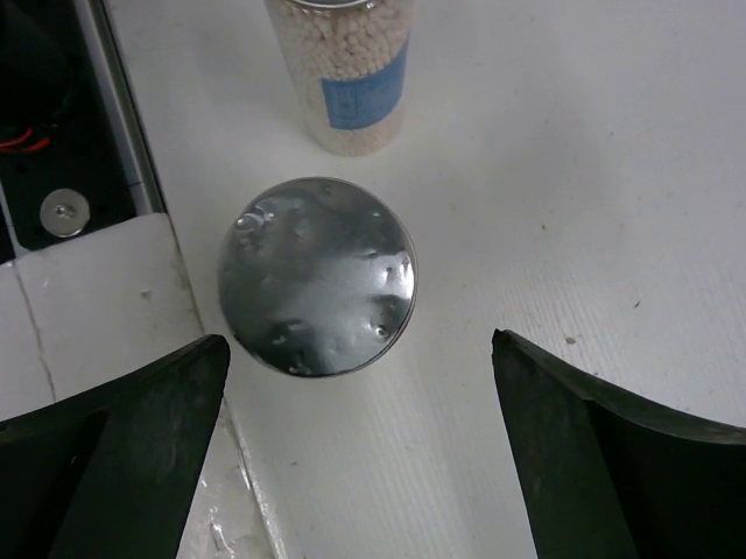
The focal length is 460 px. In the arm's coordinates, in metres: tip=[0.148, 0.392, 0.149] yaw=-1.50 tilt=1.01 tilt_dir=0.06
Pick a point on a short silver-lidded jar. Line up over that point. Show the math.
Short silver-lidded jar: at (317, 276)
Spot straight below the gripper: (359, 342)
Offset right in the image ≈ -0.011 m
Offset up in the image ≈ 0.018 m
Image right, in the arm's axes = (cos(yaw), sin(yaw)) = (cos(-1.50), sin(-1.50)) = (0.071, -0.997)
Image up, in the arm's axes = (-sin(yaw), cos(yaw)) = (0.997, 0.071)
Move = offset right × image right + offset up × image up = -0.011 × (0.071, -0.997) + 0.018 × (0.997, 0.071) = (0.017, 0.012) m
New position = tip + move = (0.148, 0.392) + (0.017, 0.012) = (0.165, 0.404) m
Distance to move = √(0.017² + 0.012²) = 0.021 m
Lined up before the move (within 0.02 m)? 0.021 ≥ 0.02, so no
